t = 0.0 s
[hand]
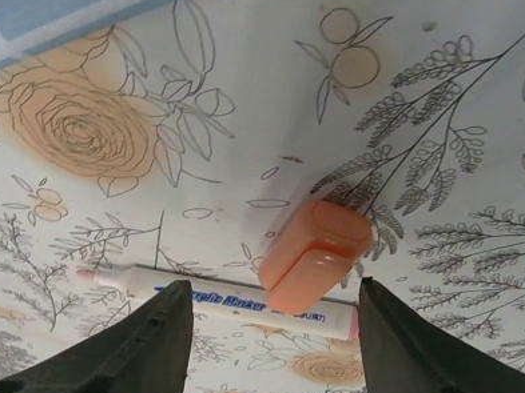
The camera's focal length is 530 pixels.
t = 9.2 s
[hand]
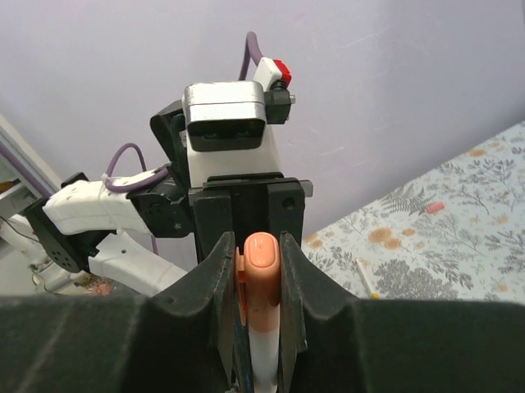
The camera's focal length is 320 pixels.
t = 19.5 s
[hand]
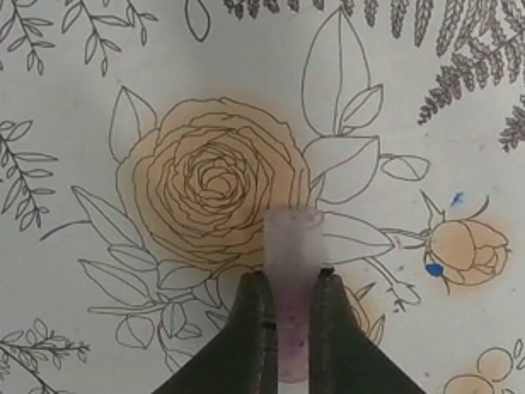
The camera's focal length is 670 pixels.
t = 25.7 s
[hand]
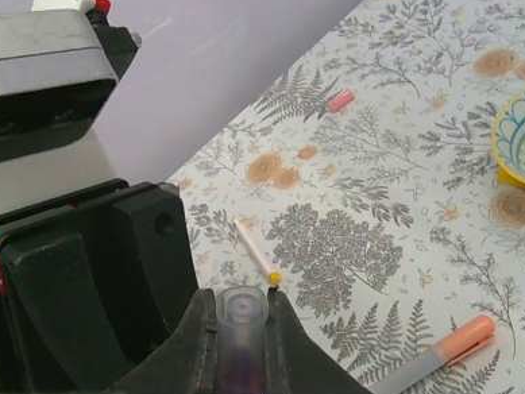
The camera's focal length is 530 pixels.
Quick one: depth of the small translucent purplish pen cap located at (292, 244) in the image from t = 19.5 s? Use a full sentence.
The z-distance from the camera to the small translucent purplish pen cap located at (292, 244) in the image from t = 19.5 s is 14.8 centimeters.
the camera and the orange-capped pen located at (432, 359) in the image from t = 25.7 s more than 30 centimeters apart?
Yes
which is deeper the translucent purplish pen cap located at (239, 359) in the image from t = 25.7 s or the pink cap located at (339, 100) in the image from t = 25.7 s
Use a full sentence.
Of the translucent purplish pen cap located at (239, 359) in the image from t = 25.7 s and the pink cap located at (339, 100) in the image from t = 25.7 s, the one farther from the camera is the pink cap.
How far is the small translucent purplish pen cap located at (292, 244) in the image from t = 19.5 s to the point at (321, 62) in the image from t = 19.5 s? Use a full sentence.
The distance of the small translucent purplish pen cap located at (292, 244) in the image from t = 19.5 s from the point at (321, 62) in the image from t = 19.5 s is about 4.0 centimeters.
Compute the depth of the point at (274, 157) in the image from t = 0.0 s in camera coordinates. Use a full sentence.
The depth of the point at (274, 157) in the image from t = 0.0 s is 14.4 centimeters.
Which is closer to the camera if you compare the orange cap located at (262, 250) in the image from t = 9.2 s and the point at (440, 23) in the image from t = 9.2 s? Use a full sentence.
Of the two, the orange cap located at (262, 250) in the image from t = 9.2 s and the point at (440, 23) in the image from t = 9.2 s, the one nearest the camera is the orange cap located at (262, 250) in the image from t = 9.2 s.
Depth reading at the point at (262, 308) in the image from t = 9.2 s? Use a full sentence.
Looking through the camera, the point at (262, 308) in the image from t = 9.2 s is about 12.5 centimeters away.
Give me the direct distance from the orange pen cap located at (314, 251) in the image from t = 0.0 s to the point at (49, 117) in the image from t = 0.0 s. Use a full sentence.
Going straight from the orange pen cap located at (314, 251) in the image from t = 0.0 s to the point at (49, 117) in the image from t = 0.0 s covers 8.1 centimeters.
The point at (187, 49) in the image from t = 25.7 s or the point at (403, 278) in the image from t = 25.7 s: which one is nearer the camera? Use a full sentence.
Between the point at (187, 49) in the image from t = 25.7 s and the point at (403, 278) in the image from t = 25.7 s, the lens is nearest to the point at (403, 278) in the image from t = 25.7 s.
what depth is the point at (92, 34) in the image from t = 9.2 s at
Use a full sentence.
From where the picture was taken, the point at (92, 34) in the image from t = 9.2 s is about 58.5 centimeters away.
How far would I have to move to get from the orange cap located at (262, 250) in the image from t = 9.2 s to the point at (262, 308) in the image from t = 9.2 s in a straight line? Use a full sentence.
The distance from the orange cap located at (262, 250) in the image from t = 9.2 s to the point at (262, 308) in the image from t = 9.2 s is 2.5 centimeters.
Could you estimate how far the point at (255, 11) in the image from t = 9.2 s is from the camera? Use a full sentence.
The point at (255, 11) in the image from t = 9.2 s lies at roughly 60.4 centimeters from the camera.
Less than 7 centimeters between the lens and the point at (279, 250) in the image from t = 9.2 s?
No
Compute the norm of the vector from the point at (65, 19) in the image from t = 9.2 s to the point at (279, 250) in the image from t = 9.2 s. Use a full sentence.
The point at (65, 19) in the image from t = 9.2 s and the point at (279, 250) in the image from t = 9.2 s are 66.9 centimeters apart.
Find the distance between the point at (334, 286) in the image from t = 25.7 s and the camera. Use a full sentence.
The camera sees the point at (334, 286) in the image from t = 25.7 s at a depth of 47.7 centimeters.
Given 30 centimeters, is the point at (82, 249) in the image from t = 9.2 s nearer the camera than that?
No
